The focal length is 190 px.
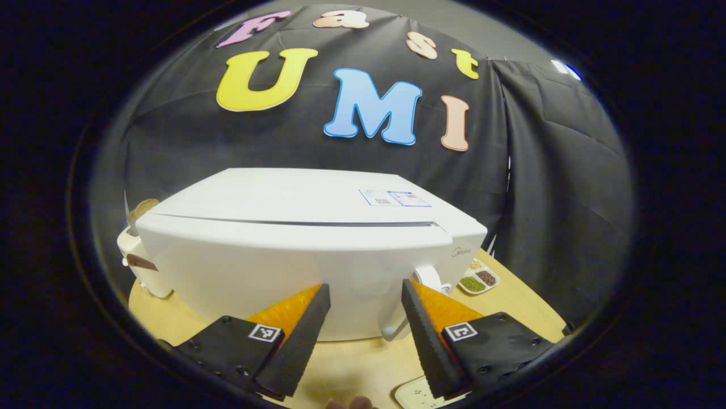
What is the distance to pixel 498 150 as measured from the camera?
750 millimetres

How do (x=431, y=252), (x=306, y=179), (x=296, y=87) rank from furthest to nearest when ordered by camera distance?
(x=296, y=87), (x=306, y=179), (x=431, y=252)

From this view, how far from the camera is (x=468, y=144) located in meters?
0.742

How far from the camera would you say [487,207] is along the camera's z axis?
33.29 inches

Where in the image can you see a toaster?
(133, 255)

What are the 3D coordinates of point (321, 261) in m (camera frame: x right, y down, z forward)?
(-0.034, 0.047, 0.133)

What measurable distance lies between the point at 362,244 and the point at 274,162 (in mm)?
551

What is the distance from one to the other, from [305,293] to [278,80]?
700 millimetres

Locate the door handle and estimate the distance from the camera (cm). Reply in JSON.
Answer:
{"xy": [424, 279], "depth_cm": 15.2}

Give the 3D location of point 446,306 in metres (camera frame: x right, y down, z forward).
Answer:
(0.052, 0.072, 0.091)

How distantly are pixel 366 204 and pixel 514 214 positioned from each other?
0.940 m

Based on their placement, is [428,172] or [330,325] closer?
[330,325]

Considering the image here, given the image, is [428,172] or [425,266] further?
[428,172]

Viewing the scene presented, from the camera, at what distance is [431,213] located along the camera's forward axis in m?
0.201

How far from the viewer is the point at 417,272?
0.523 feet

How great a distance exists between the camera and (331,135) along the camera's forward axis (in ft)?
1.906

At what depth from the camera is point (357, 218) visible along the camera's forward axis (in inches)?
6.49

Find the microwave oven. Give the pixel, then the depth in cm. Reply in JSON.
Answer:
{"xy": [317, 196], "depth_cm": 20.6}

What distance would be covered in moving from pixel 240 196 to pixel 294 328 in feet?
0.569

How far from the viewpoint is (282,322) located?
7.7 centimetres

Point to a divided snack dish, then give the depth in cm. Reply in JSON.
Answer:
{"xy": [479, 279], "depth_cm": 41.5}
